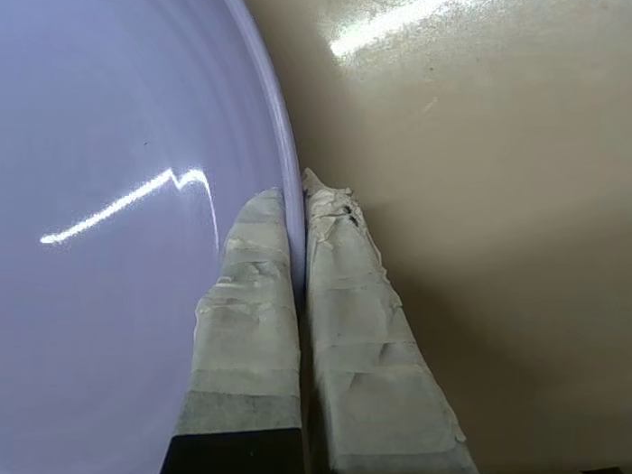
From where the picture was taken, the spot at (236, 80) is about 131 mm away.
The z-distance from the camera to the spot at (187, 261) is 147 mm.
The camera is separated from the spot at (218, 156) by 139 mm.
